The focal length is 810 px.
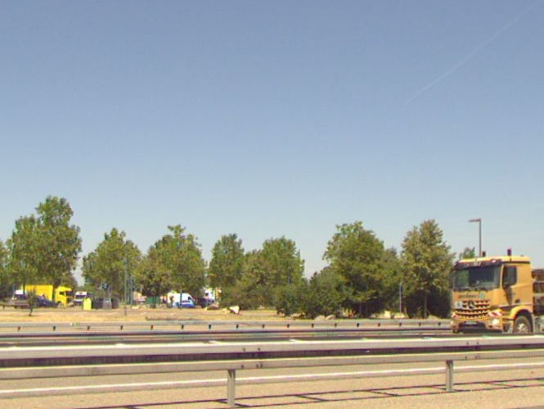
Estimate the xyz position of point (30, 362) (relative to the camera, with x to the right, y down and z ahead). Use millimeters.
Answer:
(-2467, 1548, 7922)

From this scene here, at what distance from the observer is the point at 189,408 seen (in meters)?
9.28

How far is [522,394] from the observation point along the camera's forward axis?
11.5 m

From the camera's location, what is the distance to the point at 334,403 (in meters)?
10.1

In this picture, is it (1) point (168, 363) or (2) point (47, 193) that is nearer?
(1) point (168, 363)

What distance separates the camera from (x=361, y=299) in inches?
2387

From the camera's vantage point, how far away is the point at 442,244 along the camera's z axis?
66.8 metres

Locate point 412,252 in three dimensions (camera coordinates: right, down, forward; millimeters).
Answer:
(10772, 3673, 65399)

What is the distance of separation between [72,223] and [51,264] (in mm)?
4252

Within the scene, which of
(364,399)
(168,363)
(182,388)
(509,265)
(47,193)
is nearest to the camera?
(168,363)

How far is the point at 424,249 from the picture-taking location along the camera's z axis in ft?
215

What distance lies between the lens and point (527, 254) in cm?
3371

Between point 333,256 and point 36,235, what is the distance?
88.4ft

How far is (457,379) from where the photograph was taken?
1334 cm

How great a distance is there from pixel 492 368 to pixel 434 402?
19.4ft

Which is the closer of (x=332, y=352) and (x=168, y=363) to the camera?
(x=168, y=363)

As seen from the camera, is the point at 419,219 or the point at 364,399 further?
the point at 419,219

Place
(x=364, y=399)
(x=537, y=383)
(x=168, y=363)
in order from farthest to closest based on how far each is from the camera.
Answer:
(x=537, y=383) > (x=364, y=399) > (x=168, y=363)

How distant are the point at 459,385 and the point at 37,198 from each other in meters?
64.0

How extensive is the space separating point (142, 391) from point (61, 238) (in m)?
61.9

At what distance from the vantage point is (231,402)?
9.87m

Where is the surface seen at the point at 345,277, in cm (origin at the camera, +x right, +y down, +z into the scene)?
(545, 536, 6258)

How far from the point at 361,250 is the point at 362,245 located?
536 mm
